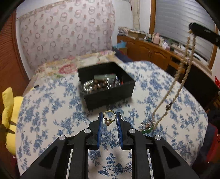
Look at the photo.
the blue-flowered bedspread at x=55, y=110 distance from lens = 0.20 metres
the spot at pixel x=131, y=118 compared to the spot at pixel x=103, y=36, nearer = the spot at pixel x=131, y=118
distance between the blue-flowered bedspread at x=55, y=110 and the spot at pixel x=103, y=36 = 2.11 metres
more remote of the spot at pixel x=136, y=128 and the spot at pixel x=151, y=105 = the spot at pixel x=151, y=105
viewer distance to the spot at pixel x=164, y=52 = 1.02 metres
